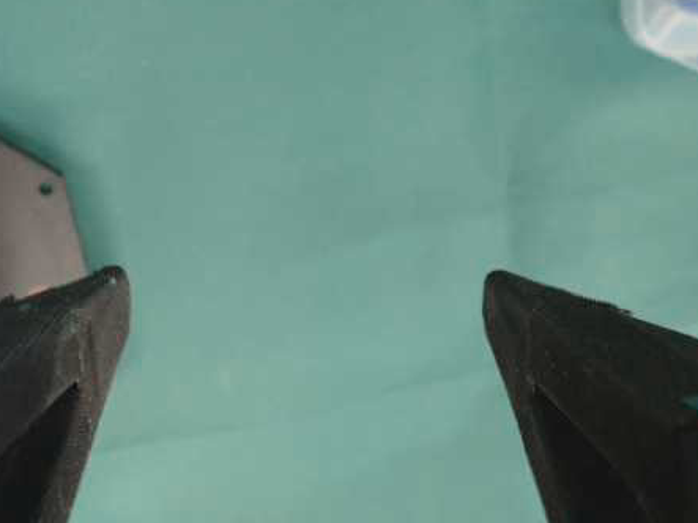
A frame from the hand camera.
what is distance of the point at [564, 369] to the camera
[cm] Leave out the unit.
12.9
Depth reading at the point at [452, 352]? [cm] Leave out the unit.
46.8
The point at [385, 208]: more than 20 cm from the lens or not? Answer yes or no.
yes
